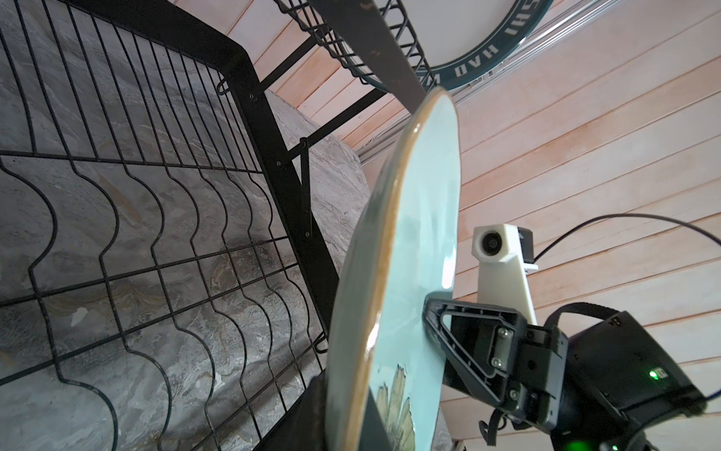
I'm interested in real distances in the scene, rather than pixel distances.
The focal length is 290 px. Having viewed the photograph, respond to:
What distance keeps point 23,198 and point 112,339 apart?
11.0cm

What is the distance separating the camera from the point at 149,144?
272 millimetres

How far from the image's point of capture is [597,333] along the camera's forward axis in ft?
0.861

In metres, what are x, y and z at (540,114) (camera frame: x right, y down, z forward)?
(0.411, -0.239, 0.694)

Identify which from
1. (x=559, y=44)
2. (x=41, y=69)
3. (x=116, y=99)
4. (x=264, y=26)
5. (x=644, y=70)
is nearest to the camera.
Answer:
(x=41, y=69)

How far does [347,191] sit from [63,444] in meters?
0.558

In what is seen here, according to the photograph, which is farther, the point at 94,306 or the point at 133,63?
the point at 133,63

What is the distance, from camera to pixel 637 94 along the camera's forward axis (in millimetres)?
621

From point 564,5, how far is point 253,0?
65.8cm

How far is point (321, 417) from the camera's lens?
74mm

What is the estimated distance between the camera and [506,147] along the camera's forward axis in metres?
0.716

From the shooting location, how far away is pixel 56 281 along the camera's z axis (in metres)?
0.179

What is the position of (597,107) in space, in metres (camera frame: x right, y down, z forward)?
(0.500, -0.235, 0.647)

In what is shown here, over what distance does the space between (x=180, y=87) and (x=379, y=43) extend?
31.8 cm

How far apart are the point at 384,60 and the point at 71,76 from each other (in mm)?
282

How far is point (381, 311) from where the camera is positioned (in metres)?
0.073

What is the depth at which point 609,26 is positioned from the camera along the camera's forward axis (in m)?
0.652

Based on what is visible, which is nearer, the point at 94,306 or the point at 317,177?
the point at 94,306

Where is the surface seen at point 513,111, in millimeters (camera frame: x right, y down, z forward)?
(365, -255, 718)

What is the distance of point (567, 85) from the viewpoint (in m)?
0.675

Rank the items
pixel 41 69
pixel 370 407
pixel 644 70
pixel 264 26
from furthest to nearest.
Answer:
pixel 644 70
pixel 264 26
pixel 41 69
pixel 370 407

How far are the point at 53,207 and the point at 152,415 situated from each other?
0.160 m
